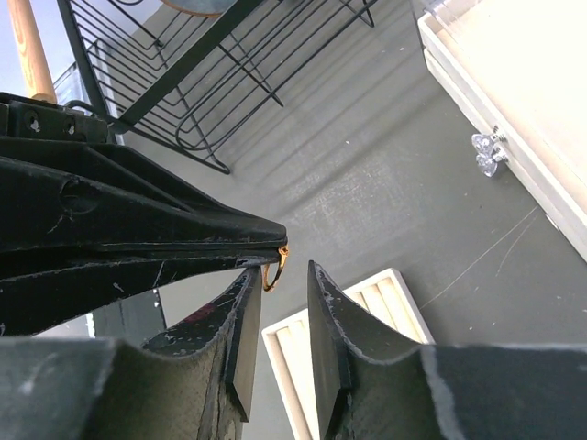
Q: depth of the spot at (411, 147) relative to the spot at (162, 206), how much more
A: 222 mm
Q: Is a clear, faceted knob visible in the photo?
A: Yes, it is.
Q: If you measured straight from the spot at (196, 101) to the spot at (186, 227) with a ruler, what would you get?
A: 405 mm
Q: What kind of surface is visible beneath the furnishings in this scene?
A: A smooth grey floor
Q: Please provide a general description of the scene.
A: Black gripper jaws extend into the view from the left and bottom edges, with a small gold-coloured curved piece at the tip of the left-hand black part. Beyond them is a grey floor with a black wire rack at the upper left and a pale slatted object at the lower centre. A white piece of furniture with a transparent knob stands at the right.
Q: Am I right that the spot at (186, 227) is closer to the camera than the spot at (329, 71), or not? Reply YES or NO.
A: YES
Q: From where this photo was taken, how far away is the point at (385, 183)?
A: 334 mm
